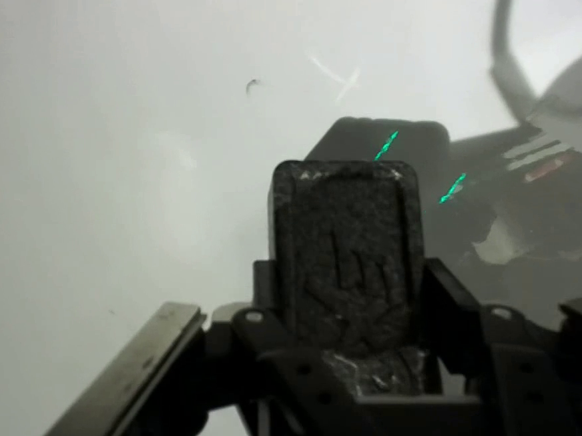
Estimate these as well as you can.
Operator: For a 0.07 m opening, is the eraser narrow enough?
Robot: Yes.
Operator: Quick one: depth of the eraser (metres)? Round it. Digits only.
Robot: 0.16
